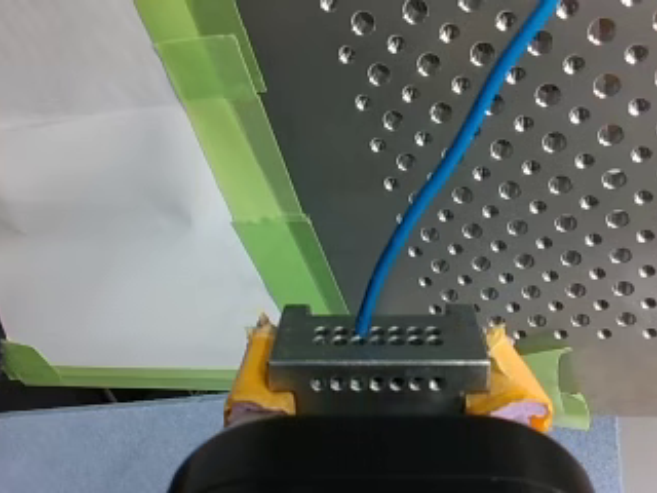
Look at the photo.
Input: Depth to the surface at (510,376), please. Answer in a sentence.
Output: The camera is separated from the surface at (510,376) by 0.110 metres.
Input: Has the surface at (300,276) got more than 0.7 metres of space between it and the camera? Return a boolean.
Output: False
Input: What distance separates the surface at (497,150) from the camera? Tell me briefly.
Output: The surface at (497,150) is at a depth of 0.251 metres.
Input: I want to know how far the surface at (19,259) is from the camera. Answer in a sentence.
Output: From where the picture was taken, the surface at (19,259) is about 0.427 metres away.
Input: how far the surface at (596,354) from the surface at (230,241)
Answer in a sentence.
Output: The vector from the surface at (596,354) to the surface at (230,241) has a length of 0.200 metres.
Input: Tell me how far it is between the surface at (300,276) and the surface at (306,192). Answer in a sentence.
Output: Measured in 3D, the distance from the surface at (300,276) to the surface at (306,192) is 0.060 metres.
